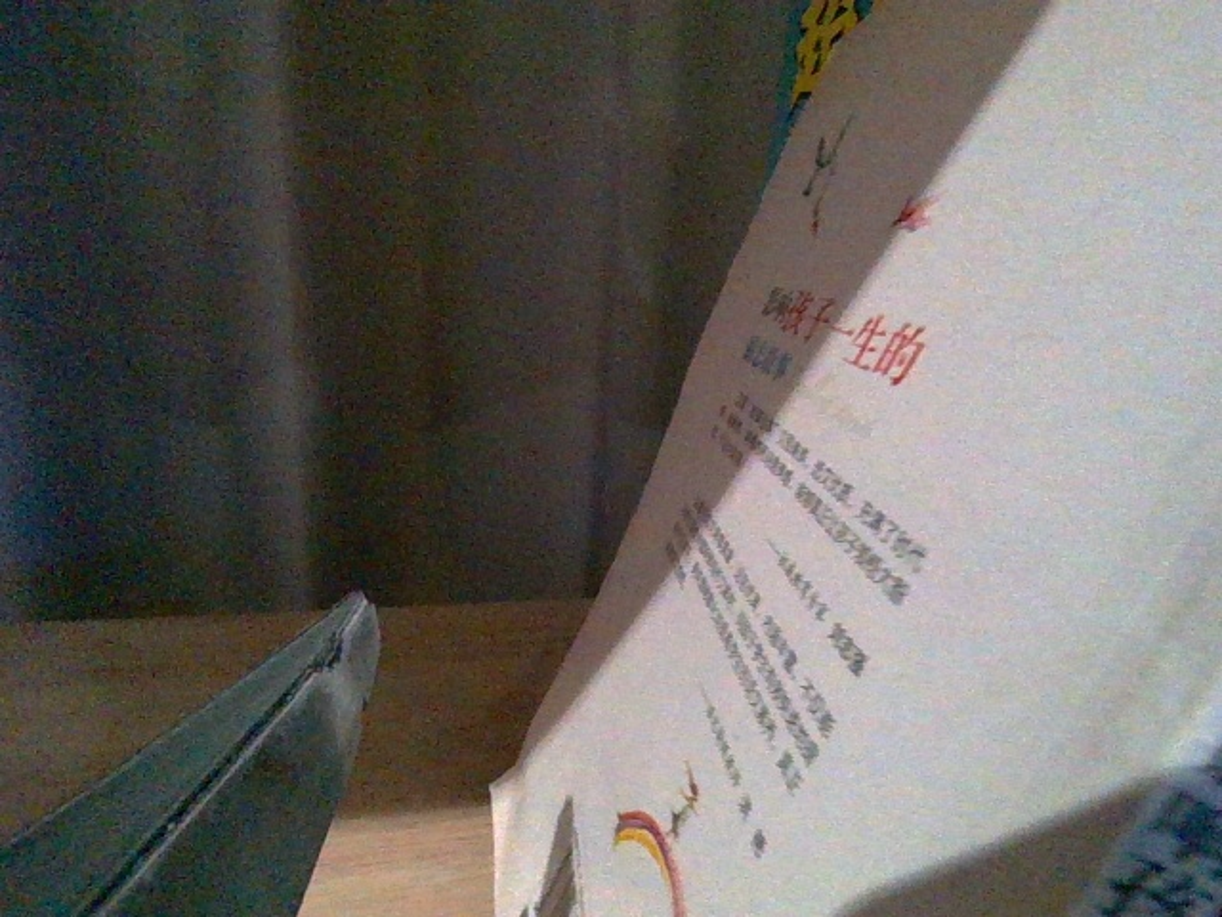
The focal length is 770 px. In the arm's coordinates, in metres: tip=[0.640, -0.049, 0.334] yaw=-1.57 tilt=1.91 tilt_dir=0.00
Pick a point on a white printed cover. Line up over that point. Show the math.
White printed cover: pixel (917, 478)
Spot straight below the gripper: (666, 828)
Error right in the image ≈ 0.024 m
Error up in the image ≈ -0.014 m (measured parallel to the ground, though from here the point appears above the landing spot)
Image right, in the arm's axes = (cos(yaw), sin(yaw)) = (cos(-1.57), sin(-1.57)) = (0.001, -1.000)
Image up, in the arm's axes = (-sin(yaw), cos(yaw)) = (1.000, 0.001)
Move = error right × image right + error up × image up = 0.024 × (0.001, -1.000) + (-0.014) × (1.000, 0.001) = (-0.014, -0.024) m
Goal = tip + move = (0.640, -0.049) + (-0.014, -0.024) = (0.626, -0.073) m
Distance to move = √((-0.014)² + (-0.024)²) = 0.028 m
Lined up to begin with (within 0.02 m)? 0.028 ≥ 0.02, so no
